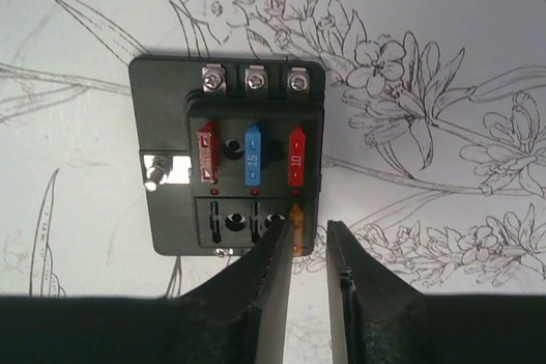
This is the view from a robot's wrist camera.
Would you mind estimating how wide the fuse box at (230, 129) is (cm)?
7.0 centimetres
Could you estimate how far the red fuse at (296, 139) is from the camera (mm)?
145 millimetres
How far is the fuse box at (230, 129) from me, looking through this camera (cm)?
14.6 centimetres
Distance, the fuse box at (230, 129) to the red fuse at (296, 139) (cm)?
2.4 centimetres
